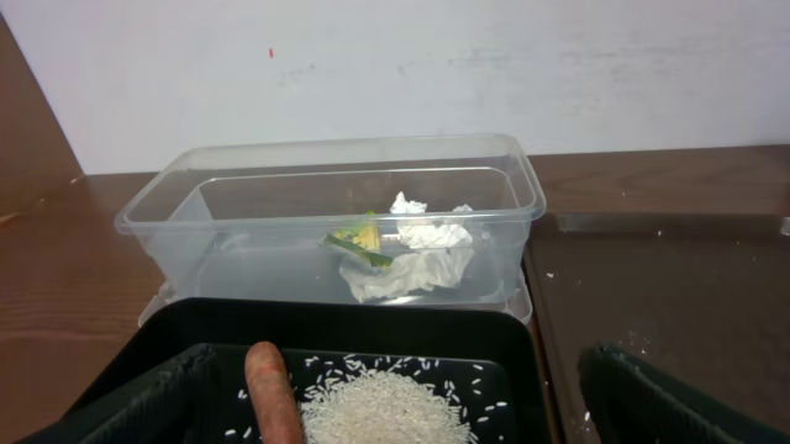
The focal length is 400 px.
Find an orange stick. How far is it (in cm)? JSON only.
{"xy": [272, 392], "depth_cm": 24.9}
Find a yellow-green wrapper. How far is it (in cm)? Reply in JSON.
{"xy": [358, 237], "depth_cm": 28.8}
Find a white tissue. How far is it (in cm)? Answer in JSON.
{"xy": [420, 252], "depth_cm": 29.5}
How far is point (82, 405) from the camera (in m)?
0.228
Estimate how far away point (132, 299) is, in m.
0.373
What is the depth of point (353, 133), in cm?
60.6
